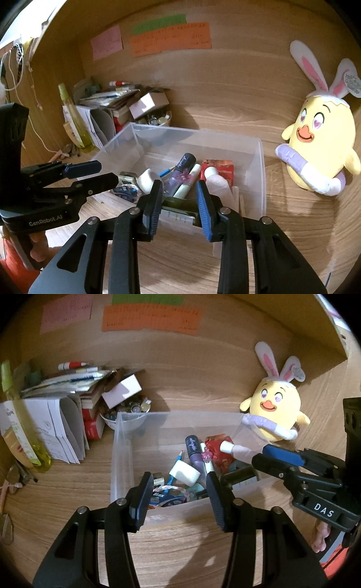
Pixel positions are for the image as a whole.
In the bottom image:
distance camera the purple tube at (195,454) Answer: Roughly 238 mm
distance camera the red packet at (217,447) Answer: Roughly 257 mm
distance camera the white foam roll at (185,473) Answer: Roughly 188 mm
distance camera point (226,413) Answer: Roughly 268 mm
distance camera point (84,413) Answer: Roughly 199 mm
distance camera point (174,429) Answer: Roughly 258 mm
